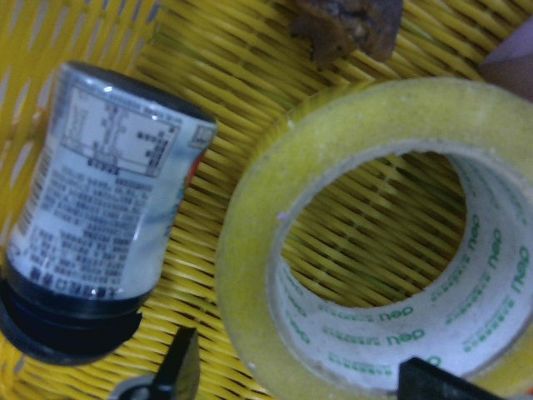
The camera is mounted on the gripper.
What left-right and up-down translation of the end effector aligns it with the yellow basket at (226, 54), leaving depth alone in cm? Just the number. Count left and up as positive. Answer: [+2.7, +11.4]
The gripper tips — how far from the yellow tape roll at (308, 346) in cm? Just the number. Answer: 2.4
